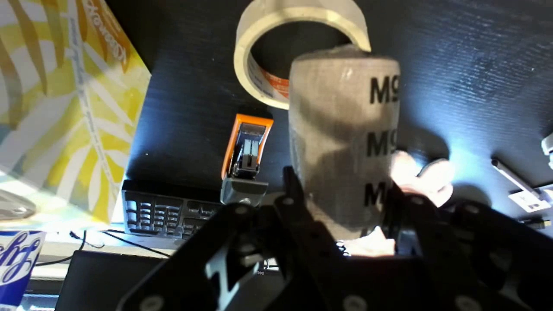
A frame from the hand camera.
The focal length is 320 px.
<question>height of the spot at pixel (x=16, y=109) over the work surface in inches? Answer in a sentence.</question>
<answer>Its height is 4.1 inches.</answer>
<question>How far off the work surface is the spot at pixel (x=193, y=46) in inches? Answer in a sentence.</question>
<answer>It's 0.0 inches up.</answer>
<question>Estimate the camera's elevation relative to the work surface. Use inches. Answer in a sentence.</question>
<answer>The camera is at 7.4 inches.</answer>
